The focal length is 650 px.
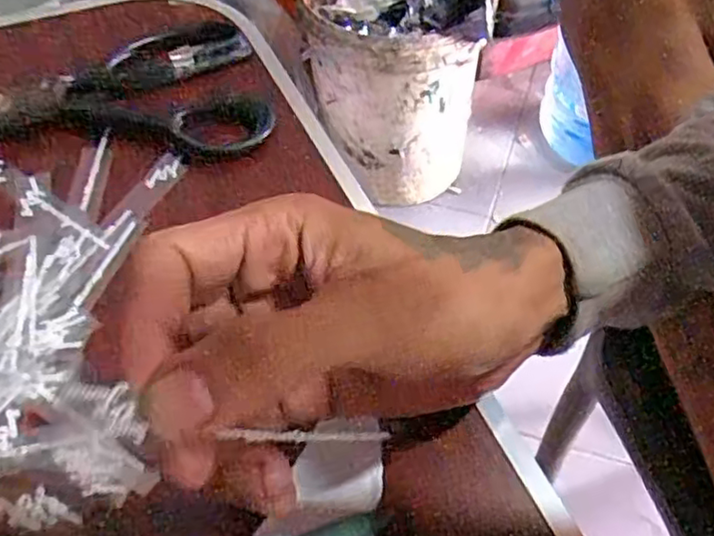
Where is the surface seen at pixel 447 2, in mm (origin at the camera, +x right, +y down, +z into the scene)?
(148, -434, 1035)

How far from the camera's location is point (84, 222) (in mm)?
324

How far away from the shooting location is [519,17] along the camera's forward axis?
127.9 cm

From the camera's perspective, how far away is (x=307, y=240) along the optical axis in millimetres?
206

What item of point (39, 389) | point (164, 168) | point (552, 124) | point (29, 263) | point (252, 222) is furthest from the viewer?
point (552, 124)

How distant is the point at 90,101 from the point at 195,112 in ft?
0.166

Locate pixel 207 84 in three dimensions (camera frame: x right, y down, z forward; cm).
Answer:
(-8.1, -10.3, 37.6)

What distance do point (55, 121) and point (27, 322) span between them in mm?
118

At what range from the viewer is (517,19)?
50.38 inches

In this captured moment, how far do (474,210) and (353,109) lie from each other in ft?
1.096

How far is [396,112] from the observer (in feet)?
3.347

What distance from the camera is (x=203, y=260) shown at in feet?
0.658

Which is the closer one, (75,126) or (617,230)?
(617,230)

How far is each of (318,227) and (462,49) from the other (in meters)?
0.832

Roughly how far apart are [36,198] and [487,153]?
1.077 m

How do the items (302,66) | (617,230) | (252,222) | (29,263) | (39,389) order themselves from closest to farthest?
(252,222) < (617,230) < (39,389) < (29,263) < (302,66)

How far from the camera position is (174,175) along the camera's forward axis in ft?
1.135

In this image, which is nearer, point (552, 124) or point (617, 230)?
point (617, 230)

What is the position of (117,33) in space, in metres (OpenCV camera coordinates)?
(-0.148, -0.148, 0.430)

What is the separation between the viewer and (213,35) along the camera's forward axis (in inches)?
15.53

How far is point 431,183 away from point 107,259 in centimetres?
91.6

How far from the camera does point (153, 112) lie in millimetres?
364

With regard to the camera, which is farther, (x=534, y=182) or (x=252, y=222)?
(x=534, y=182)
